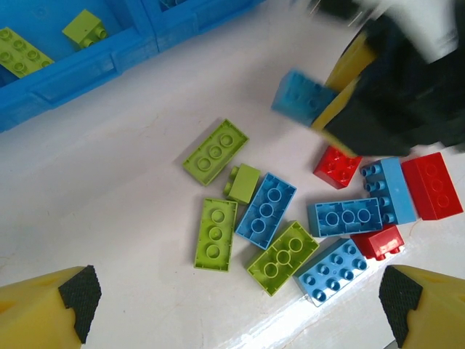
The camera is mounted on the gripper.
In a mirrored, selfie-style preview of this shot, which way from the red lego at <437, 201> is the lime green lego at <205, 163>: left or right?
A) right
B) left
A

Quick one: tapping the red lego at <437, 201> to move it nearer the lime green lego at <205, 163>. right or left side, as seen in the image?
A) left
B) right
B

